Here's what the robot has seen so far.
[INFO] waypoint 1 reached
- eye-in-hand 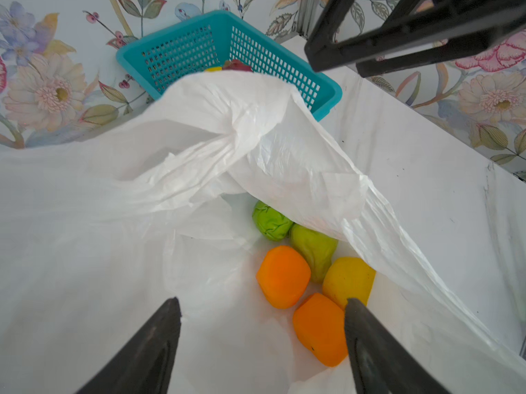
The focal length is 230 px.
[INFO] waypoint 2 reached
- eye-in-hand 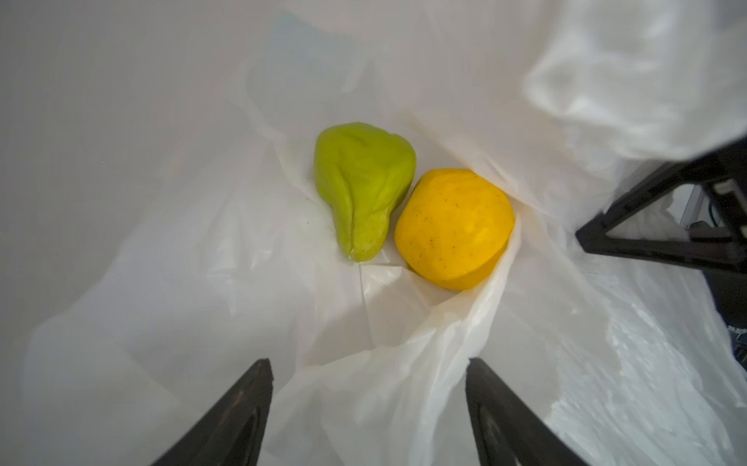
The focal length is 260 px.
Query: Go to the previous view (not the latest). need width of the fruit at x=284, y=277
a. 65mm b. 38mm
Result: a. 65mm
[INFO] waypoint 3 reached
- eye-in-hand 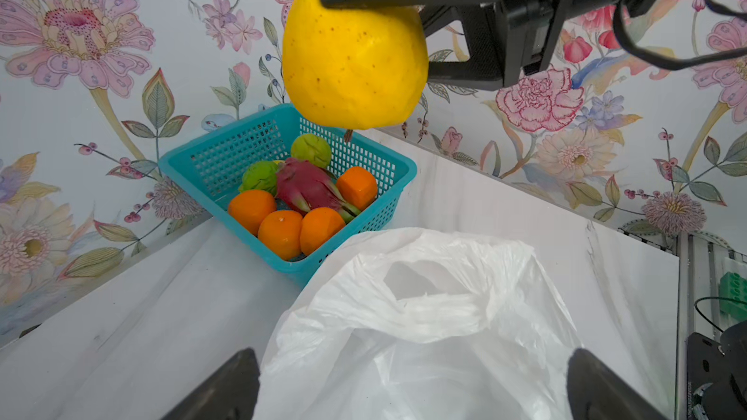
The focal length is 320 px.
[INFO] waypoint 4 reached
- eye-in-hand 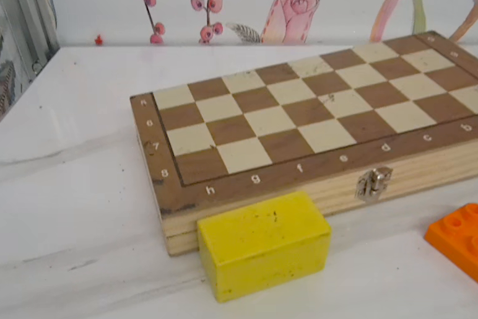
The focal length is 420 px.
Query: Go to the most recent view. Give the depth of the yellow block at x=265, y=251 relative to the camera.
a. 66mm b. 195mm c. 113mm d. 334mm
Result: b. 195mm
